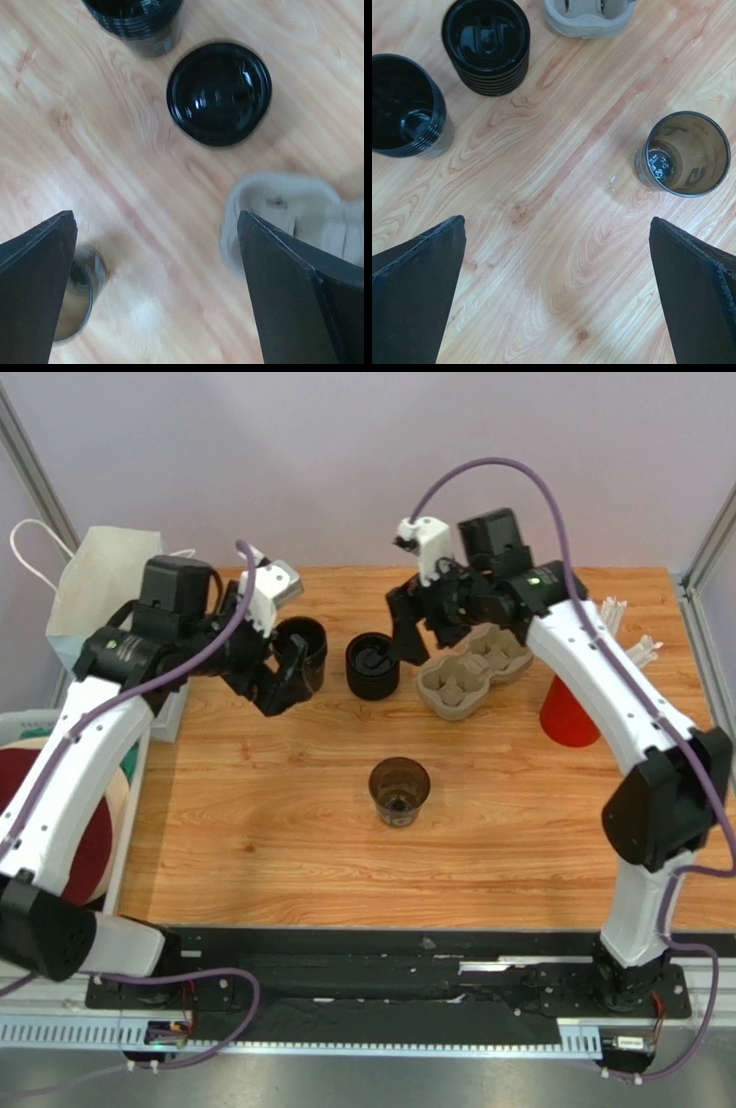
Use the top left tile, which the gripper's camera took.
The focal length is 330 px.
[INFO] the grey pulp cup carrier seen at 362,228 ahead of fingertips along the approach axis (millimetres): 69
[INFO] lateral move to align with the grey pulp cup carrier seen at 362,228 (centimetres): right by 18.3
